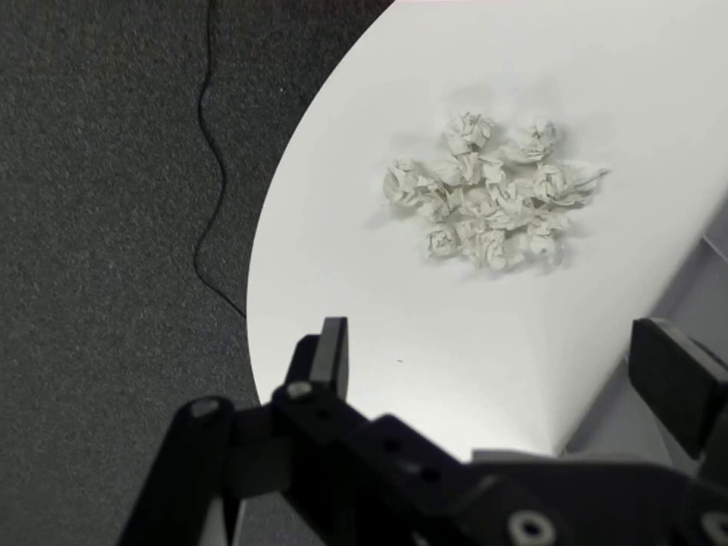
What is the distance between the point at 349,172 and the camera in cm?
59.8

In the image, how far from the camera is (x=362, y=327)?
2.268 feet

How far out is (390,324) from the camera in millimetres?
681

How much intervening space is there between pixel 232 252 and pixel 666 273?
1245 millimetres

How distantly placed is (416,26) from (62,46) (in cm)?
125.9

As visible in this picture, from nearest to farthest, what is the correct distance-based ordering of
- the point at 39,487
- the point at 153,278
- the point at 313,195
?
1. the point at 313,195
2. the point at 153,278
3. the point at 39,487

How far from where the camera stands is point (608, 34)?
1.575 ft

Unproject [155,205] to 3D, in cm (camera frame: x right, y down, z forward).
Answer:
(-61.1, -19.8, 155.6)

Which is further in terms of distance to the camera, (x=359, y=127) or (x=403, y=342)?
(x=403, y=342)

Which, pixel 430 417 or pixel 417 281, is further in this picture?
pixel 430 417

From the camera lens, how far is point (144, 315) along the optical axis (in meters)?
1.763

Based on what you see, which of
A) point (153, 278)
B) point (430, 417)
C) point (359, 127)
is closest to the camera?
point (359, 127)

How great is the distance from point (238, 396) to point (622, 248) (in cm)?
154.4

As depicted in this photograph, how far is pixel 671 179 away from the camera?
52.5cm

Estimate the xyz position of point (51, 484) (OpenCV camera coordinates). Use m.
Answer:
(-1.358, 0.925, 2.326)

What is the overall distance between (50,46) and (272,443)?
164.3 centimetres

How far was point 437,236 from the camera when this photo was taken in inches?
23.39

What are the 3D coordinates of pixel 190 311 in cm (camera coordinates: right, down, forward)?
(-56.2, 12.5, 171.6)

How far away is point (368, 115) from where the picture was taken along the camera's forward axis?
1.849 feet

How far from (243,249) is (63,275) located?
0.666m

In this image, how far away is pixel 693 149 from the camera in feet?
1.663

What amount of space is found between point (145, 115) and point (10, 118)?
42.6 centimetres

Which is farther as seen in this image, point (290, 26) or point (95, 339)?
point (95, 339)
